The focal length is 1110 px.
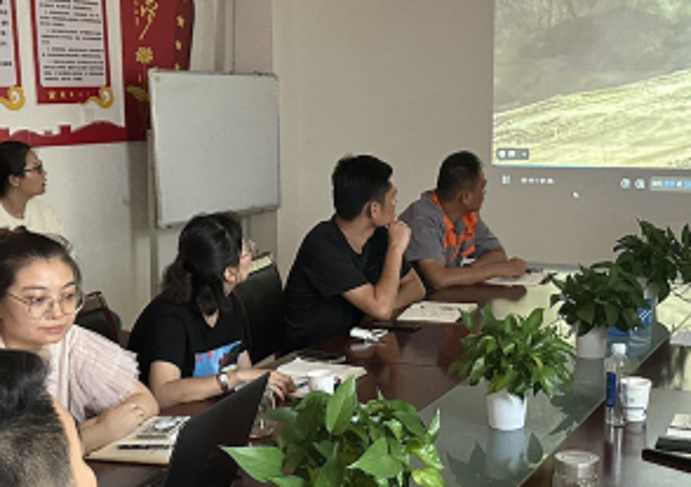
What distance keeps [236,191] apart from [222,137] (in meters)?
0.32

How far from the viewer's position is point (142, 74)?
19.2 ft

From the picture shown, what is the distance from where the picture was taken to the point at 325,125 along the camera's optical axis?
664cm

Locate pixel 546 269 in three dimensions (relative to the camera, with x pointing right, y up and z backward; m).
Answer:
(0.89, -0.12, -4.90)

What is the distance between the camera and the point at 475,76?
622 centimetres

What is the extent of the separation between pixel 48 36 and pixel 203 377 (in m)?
2.86

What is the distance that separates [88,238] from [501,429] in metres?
3.55

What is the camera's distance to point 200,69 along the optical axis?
636 centimetres

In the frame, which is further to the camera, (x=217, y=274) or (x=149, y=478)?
(x=217, y=274)

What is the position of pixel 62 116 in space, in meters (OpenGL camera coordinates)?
(-1.31, 0.58, -5.37)

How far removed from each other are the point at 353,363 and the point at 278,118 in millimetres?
3563

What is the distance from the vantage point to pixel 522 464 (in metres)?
2.22

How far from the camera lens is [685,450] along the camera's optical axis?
7.50 feet

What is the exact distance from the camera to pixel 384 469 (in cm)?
159

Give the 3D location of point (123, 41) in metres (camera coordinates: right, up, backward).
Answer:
(-1.09, 0.99, -5.72)

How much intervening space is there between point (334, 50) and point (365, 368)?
3774 mm

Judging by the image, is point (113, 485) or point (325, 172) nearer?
point (113, 485)

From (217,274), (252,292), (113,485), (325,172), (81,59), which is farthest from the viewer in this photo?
(325,172)

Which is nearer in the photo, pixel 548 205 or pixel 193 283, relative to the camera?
pixel 193 283

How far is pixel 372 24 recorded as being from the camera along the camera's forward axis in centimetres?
646

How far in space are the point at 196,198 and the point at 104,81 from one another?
2.42 feet

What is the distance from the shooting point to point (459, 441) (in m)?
2.36

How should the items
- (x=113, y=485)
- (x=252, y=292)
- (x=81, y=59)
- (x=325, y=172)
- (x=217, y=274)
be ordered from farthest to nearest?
(x=325, y=172) > (x=81, y=59) > (x=252, y=292) > (x=217, y=274) > (x=113, y=485)
